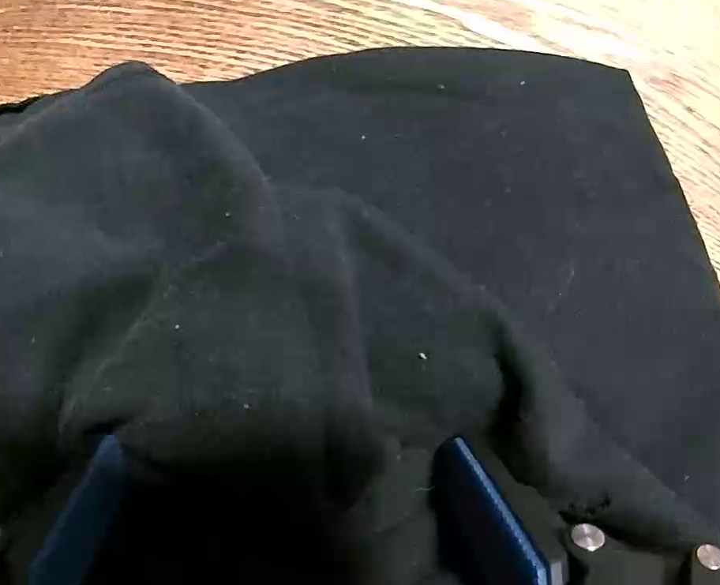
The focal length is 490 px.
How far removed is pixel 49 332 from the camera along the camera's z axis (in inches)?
4.15

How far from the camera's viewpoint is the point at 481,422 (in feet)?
0.40

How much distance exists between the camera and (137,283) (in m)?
0.11

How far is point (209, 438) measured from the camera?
0.10 metres

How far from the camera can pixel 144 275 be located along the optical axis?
0.374ft

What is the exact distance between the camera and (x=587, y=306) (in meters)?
0.14

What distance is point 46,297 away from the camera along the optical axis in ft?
0.35
